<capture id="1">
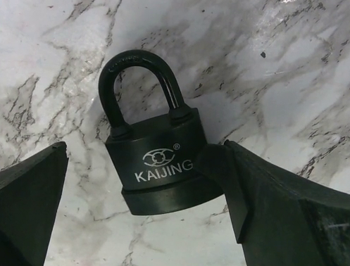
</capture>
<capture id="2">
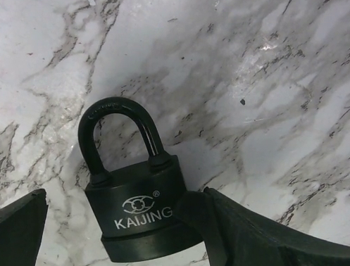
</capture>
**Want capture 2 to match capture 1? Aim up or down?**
Down

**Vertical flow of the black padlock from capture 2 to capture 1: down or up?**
Up

